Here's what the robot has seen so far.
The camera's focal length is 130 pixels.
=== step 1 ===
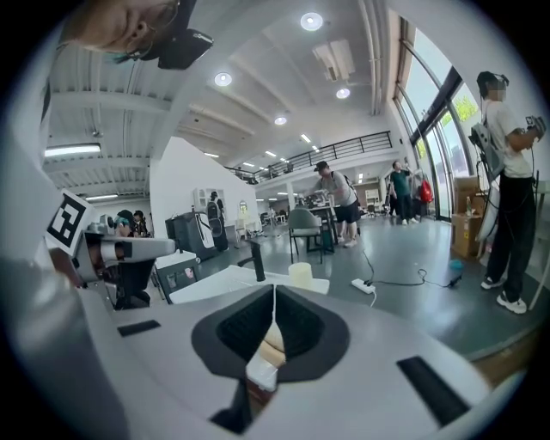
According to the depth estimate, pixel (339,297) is 0.95 meters from the camera.
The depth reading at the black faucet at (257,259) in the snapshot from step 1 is 0.57 meters.
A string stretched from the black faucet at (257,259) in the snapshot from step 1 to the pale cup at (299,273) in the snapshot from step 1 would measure 0.22 meters.
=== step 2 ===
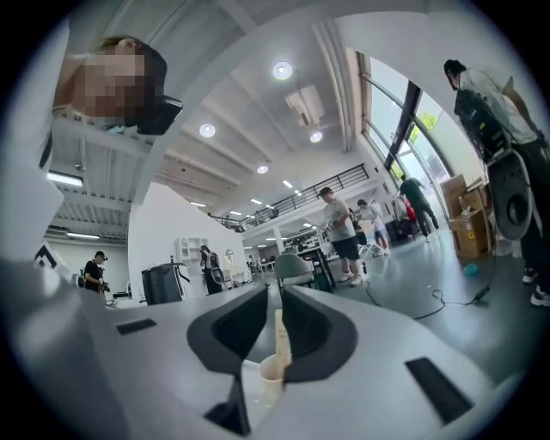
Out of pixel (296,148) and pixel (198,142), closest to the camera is pixel (198,142).
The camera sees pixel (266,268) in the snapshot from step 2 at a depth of 7.06 meters.
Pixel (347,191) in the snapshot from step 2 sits 5.31 meters from the camera.
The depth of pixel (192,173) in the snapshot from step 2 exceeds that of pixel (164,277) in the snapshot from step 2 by 4.37 meters.
